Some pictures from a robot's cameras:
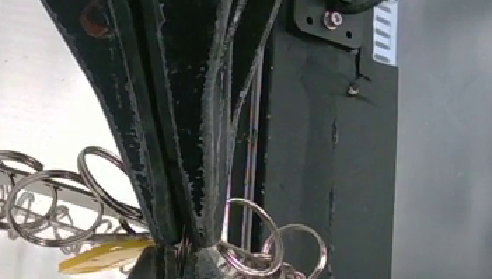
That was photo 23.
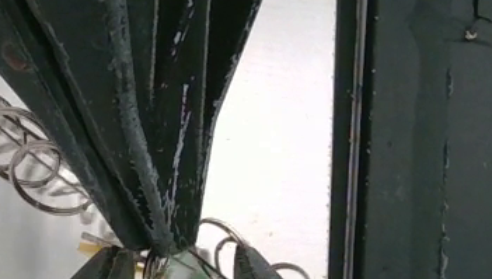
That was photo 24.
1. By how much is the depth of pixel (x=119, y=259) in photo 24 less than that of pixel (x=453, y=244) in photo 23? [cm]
40.5 cm
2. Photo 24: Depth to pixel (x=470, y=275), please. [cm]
43.5 cm
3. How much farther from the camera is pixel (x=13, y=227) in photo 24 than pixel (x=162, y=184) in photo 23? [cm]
20.0 cm
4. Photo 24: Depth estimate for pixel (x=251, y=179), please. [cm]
36.9 cm
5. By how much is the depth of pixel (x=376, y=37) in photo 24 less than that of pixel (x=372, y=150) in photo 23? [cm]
6.8 cm
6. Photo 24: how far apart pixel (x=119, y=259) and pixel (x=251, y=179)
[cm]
24.5 cm
